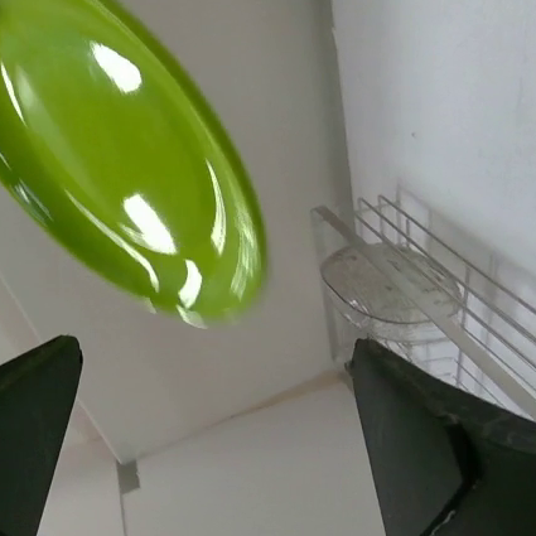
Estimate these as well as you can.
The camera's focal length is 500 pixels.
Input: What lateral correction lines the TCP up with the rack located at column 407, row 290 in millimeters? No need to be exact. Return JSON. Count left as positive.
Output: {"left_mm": -179}
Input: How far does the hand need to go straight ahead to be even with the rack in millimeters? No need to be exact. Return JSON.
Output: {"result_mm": 232}
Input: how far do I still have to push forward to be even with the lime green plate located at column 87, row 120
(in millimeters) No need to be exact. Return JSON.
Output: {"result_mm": 87}
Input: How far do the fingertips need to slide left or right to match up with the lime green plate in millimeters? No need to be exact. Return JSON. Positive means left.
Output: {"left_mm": 50}
